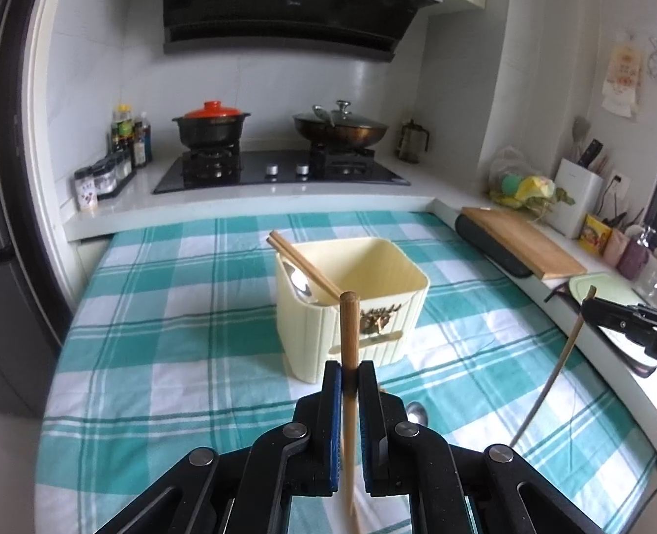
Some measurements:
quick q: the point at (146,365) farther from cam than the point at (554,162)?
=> no
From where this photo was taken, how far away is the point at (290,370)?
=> 36.8cm
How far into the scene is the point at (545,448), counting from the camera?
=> 26.8cm
